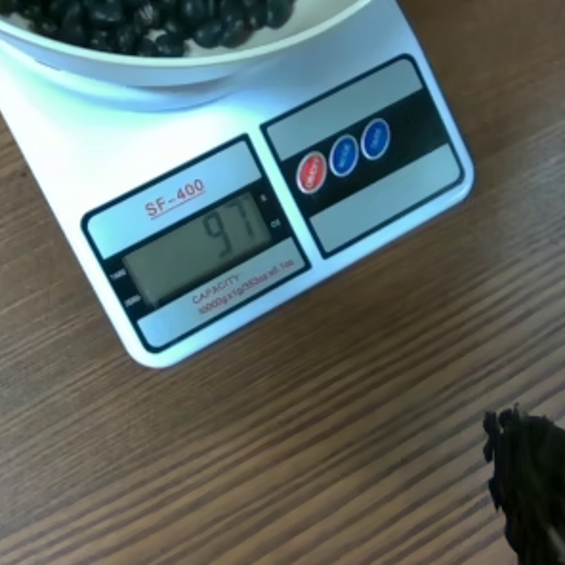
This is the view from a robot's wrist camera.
Estimate the camera's range to the scale.
22.5 centimetres
Give the 3D distance separating the grey display at <220, 239> and the scale at <228, 199>.
1.5 centimetres
Determine whether the grey display is wider than 1 centimetre. Yes or no?
yes
